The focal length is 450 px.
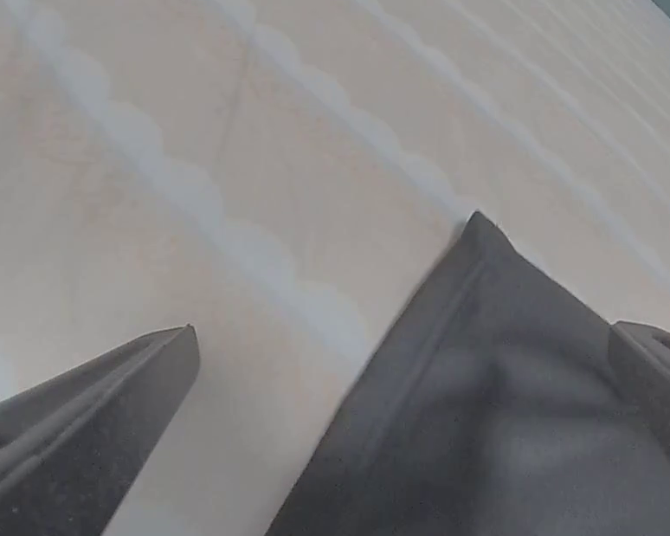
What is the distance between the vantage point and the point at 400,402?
13.3 centimetres

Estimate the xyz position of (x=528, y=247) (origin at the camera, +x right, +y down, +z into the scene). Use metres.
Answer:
(0.085, -0.006, 0.191)

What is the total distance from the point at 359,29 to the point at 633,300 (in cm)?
20.2

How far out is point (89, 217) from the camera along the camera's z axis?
0.404 ft

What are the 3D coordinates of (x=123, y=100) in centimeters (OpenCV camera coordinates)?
(-7.3, -5.2, 13.9)

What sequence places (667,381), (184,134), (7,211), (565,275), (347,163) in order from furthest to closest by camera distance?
(565,275), (347,163), (184,134), (7,211), (667,381)

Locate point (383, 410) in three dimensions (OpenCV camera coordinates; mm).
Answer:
(13, 40, 131)

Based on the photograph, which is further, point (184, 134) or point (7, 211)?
point (184, 134)

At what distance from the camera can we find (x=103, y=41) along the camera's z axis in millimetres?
143

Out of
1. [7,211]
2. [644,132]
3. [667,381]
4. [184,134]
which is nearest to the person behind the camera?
[667,381]

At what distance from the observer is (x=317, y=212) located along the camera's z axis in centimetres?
15.6

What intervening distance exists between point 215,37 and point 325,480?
16.0 cm

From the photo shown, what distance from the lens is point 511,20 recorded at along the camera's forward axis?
0.286m

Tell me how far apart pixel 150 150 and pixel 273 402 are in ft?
0.277

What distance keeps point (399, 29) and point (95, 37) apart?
6.16 inches

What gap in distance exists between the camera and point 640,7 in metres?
0.585

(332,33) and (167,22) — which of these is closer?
(167,22)

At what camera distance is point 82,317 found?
0.114 metres

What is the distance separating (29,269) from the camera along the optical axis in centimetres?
11.2

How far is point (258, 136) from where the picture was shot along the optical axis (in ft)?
0.515

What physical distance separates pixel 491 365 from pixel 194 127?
0.126m

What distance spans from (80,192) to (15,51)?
0.060m

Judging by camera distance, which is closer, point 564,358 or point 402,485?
point 402,485
